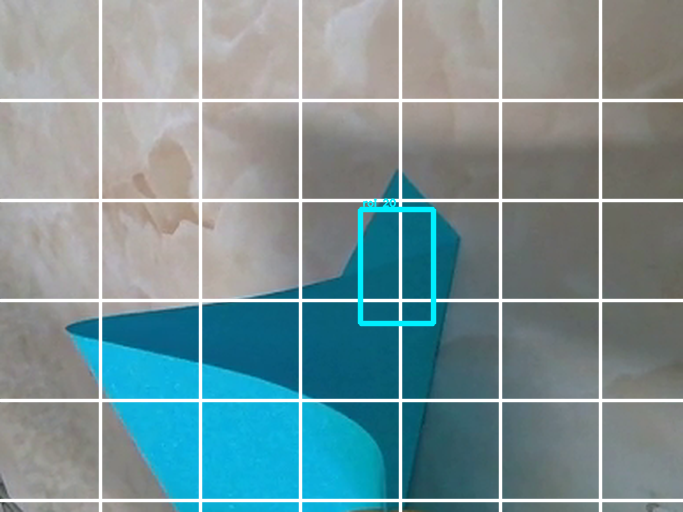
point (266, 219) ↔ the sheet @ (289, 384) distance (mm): 67
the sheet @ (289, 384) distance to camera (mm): 113
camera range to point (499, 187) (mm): 114
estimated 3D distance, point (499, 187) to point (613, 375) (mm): 36
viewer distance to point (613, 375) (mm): 108
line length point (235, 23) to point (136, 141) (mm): 70
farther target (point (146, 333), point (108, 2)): point (108, 2)
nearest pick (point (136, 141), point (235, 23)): point (235, 23)
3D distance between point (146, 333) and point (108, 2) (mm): 117
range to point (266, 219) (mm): 172
